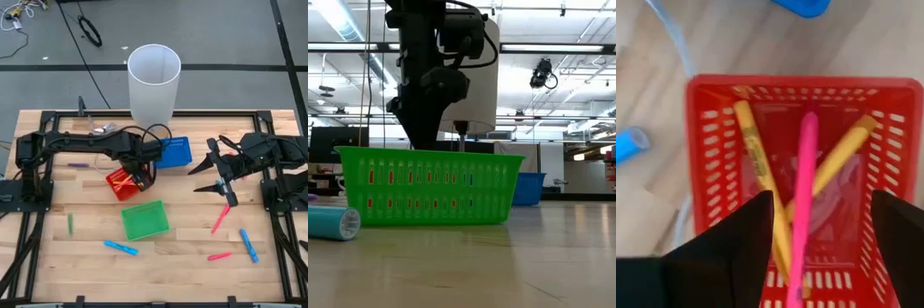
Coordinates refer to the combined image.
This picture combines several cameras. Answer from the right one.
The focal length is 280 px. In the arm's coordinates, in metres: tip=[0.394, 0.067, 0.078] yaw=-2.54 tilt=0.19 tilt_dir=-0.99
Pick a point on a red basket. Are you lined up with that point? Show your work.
Red basket: pixel (778, 130)
Spot straight below the gripper: (816, 170)
Offset right in the image ≈ -0.025 m
Offset up in the image ≈ 0.024 m
Image right, in the arm's axes = (cos(yaw), sin(yaw)) = (cos(-2.54), sin(-2.54)) = (-0.824, -0.566)
Image up, in the arm's axes = (-sin(yaw), cos(yaw)) = (0.566, -0.824)
Move = offset right * image right + offset up * image up = -0.025 * (-0.824, -0.566) + 0.024 * (0.566, -0.824) = (0.034, -0.006) m
Goal = tip + move = (0.394, 0.067) + (0.034, -0.006) = (0.428, 0.061) m
Distance to move = sqrt(0.034^2 + (-0.006)^2) = 0.035 m
Lined up (within 0.02 m)? 0.035 >= 0.02, so no
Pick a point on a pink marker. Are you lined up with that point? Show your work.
Pink marker: pixel (804, 197)
Spot straight below the gripper: (816, 170)
Offset right in the image ≈ -0.008 m
Offset up in the image ≈ -0.015 m
Image right, in the arm's axes = (cos(yaw), sin(yaw)) = (cos(-2.54), sin(-2.54)) = (-0.824, -0.566)
Image up, in the arm's axes = (-sin(yaw), cos(yaw)) = (0.566, -0.824)
Move = offset right * image right + offset up * image up = -0.008 * (-0.824, -0.566) + (-0.015) * (0.566, -0.824) = (-0.002, 0.017) m
Goal = tip + move = (0.394, 0.067) + (-0.002, 0.017) = (0.392, 0.084) m
Distance to move = sqrt((-0.002)^2 + 0.017^2) = 0.017 m
Lined up (within 0.02 m)? 0.017 < 0.02, so yes
